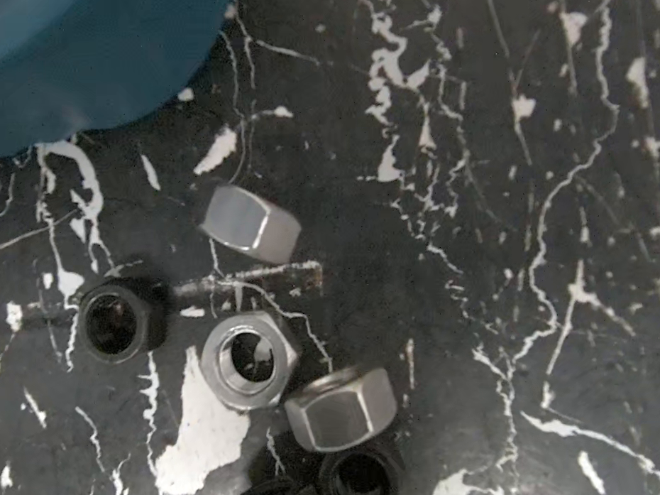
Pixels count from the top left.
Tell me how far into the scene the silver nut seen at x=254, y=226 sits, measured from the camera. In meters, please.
Close to 0.110 m.

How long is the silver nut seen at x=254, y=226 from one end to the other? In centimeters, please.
About 2.2 cm, I think.

